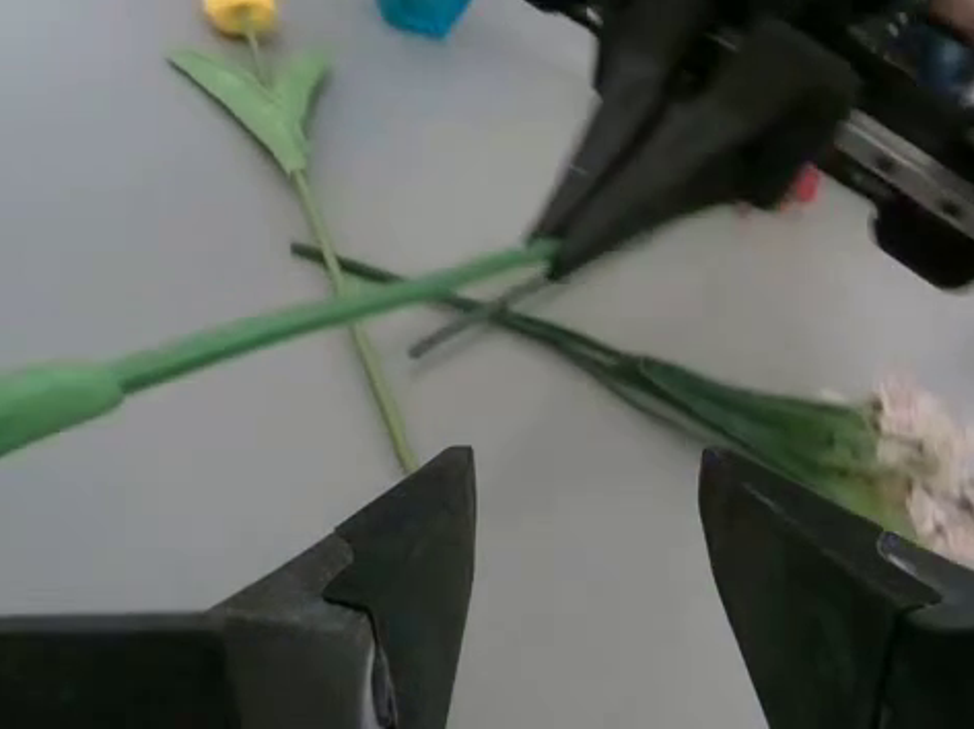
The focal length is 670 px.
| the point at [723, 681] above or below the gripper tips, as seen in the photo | below |
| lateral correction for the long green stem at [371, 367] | left |
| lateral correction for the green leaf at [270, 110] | left |
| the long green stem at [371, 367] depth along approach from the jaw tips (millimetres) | 115 |
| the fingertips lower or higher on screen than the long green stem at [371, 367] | lower |
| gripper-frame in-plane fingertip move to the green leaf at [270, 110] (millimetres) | left by 123, up by 61 |
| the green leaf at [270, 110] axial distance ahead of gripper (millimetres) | 212 |
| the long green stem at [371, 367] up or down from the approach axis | down |
